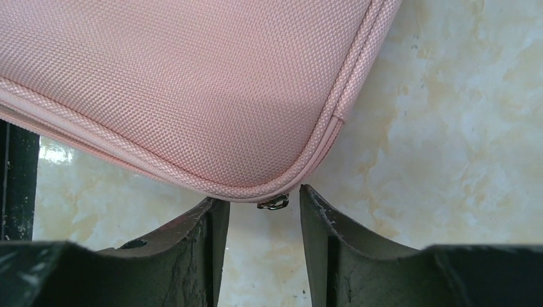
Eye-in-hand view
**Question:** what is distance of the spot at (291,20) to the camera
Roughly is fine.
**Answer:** Approx. 13 cm

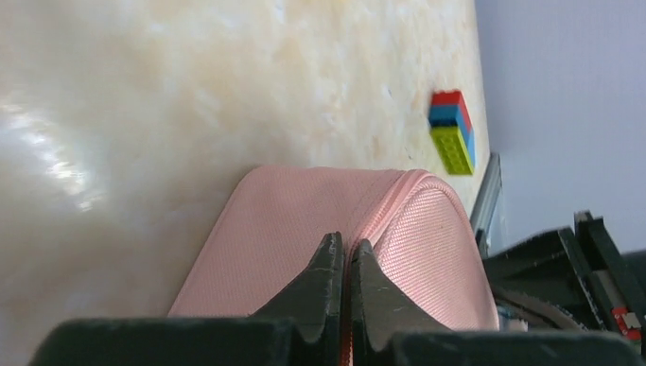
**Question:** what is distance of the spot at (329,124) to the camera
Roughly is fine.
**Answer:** Approx. 28 cm

